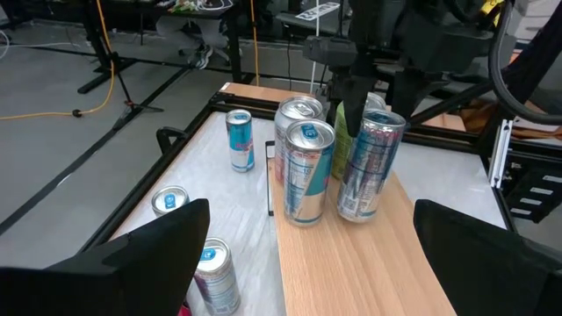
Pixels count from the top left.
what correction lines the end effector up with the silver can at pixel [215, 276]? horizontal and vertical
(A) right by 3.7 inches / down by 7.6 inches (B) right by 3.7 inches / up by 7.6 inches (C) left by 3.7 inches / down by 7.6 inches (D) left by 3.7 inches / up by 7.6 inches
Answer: C
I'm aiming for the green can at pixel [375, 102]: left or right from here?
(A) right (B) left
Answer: A
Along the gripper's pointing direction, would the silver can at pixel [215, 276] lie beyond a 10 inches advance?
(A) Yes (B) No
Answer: B
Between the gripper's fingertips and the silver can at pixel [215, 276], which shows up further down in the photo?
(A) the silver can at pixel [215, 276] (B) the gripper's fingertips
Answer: A
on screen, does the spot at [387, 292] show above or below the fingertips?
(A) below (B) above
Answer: A
